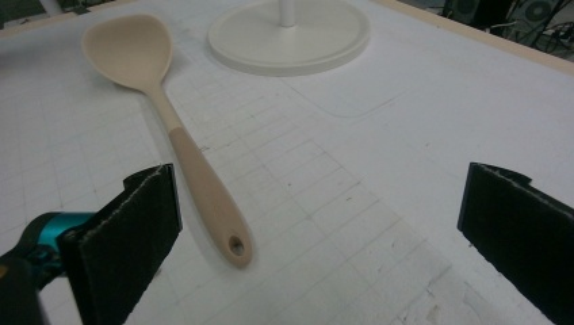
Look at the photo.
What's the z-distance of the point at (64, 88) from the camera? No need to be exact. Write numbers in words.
three hundred thirty millimetres
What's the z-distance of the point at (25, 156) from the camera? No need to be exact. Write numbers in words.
two hundred fifty-eight millimetres
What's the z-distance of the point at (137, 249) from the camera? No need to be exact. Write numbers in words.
seventy-three millimetres
